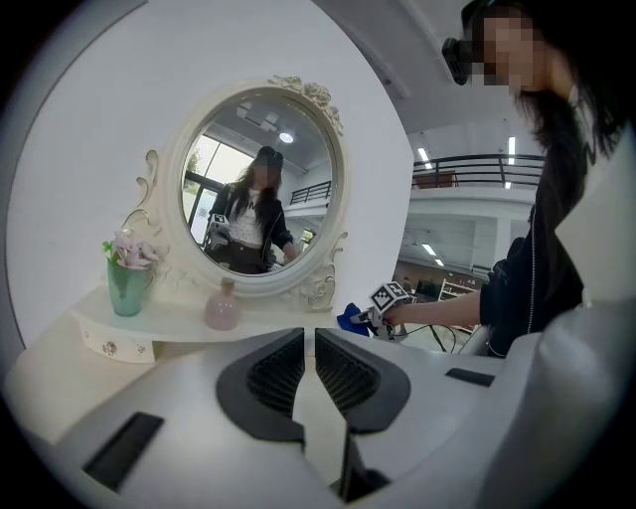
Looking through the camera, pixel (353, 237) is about 23.0 in away.
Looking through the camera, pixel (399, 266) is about 207.3 in away.
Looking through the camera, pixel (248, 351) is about 2.7 in away.
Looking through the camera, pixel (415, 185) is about 111.3 in away.
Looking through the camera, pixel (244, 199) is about 14.2 in away.
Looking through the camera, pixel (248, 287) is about 14.6 in away.
